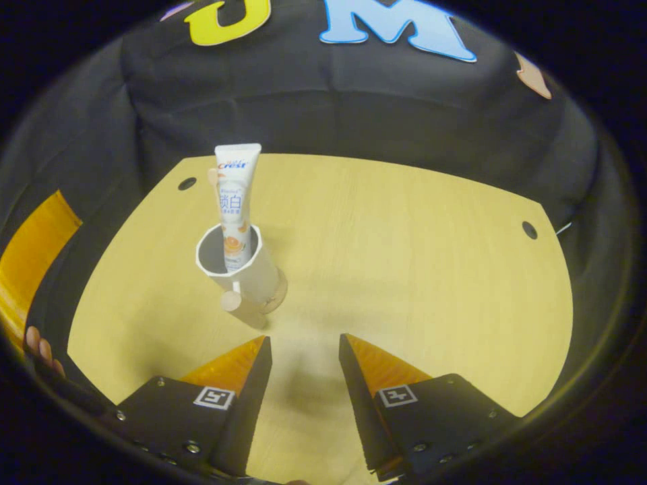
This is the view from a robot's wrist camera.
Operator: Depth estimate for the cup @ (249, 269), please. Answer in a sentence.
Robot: The distance from the camera to the cup @ (249, 269) comes out to 20.0 cm.
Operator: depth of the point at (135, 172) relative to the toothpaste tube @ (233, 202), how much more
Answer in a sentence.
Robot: The camera's distance to the point at (135, 172) is greater than its distance to the toothpaste tube @ (233, 202) by 38.1 cm.
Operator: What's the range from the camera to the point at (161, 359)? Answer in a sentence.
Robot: The picture puts the point at (161, 359) at a depth of 21.6 cm.
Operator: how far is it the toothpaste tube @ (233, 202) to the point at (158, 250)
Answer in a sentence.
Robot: The segment joining the toothpaste tube @ (233, 202) and the point at (158, 250) has a length of 29.5 cm.
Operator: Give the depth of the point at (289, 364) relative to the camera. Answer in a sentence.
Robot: From the lens, the point at (289, 364) is about 23.7 cm away.
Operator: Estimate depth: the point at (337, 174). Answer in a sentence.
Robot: Relative to the camera, the point at (337, 174) sits at a depth of 44.4 cm.
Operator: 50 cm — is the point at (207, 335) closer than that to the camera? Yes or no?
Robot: Yes
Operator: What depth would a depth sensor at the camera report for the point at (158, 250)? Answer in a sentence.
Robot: The picture puts the point at (158, 250) at a depth of 33.7 cm.
